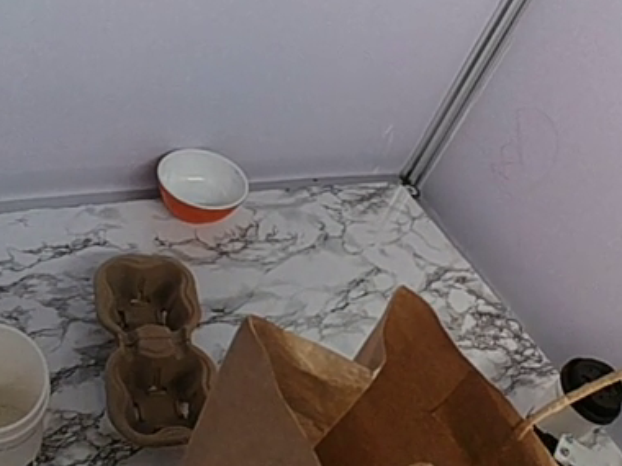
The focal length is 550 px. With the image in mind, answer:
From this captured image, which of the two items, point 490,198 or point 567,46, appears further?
point 490,198

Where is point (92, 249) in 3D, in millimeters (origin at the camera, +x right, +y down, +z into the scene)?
(-254, 19, 609)

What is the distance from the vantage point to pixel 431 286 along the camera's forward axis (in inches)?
30.52

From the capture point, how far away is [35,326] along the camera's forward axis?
0.509 m

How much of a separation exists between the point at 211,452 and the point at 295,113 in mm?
604

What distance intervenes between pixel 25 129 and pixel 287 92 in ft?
1.143

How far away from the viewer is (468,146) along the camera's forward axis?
3.016 feet

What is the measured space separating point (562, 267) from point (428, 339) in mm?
634

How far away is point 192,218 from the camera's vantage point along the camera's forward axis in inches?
26.73

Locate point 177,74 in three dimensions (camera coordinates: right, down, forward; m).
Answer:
(-0.162, -0.189, 0.634)

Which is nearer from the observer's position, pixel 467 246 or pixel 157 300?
pixel 157 300

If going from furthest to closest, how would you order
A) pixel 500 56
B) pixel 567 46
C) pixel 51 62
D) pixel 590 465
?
pixel 500 56 → pixel 567 46 → pixel 590 465 → pixel 51 62

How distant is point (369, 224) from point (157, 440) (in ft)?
1.638

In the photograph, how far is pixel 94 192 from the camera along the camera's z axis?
0.684 metres

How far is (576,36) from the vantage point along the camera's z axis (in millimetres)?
724

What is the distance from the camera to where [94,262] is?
596mm

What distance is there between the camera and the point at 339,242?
0.777 metres

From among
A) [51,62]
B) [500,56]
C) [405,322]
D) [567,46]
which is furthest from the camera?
[500,56]

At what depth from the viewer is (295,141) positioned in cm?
81.8

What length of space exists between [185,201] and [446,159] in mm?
512

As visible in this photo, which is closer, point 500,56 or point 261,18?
point 261,18

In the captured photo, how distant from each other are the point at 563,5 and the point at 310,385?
755 mm

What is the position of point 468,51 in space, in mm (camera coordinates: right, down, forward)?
(257, -302, 854)
